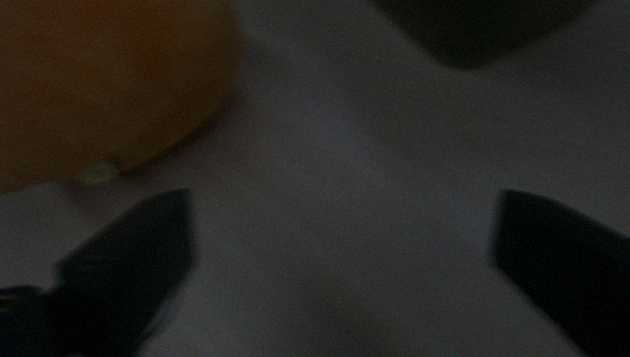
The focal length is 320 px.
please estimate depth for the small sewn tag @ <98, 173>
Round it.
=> Roughly 0.15 m from the viewpoint.
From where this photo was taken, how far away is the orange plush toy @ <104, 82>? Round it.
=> It's about 0.13 m away.
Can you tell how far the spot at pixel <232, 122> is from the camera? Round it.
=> Looks like 0.21 m.
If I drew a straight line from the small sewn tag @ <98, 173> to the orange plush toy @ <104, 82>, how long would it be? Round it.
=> Best guess: 0.04 m.
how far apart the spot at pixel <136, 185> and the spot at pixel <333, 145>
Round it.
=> roughly 0.12 m
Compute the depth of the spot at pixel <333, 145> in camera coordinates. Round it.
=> The camera is 0.19 m from the spot at pixel <333, 145>.
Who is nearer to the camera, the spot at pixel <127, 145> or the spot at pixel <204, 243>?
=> The spot at pixel <127, 145>.
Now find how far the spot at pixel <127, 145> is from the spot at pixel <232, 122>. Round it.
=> Looks like 0.07 m.
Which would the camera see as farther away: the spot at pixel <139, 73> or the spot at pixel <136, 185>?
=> The spot at pixel <136, 185>, I'd say.
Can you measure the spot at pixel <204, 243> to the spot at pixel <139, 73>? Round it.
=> They're about 0.09 m apart.
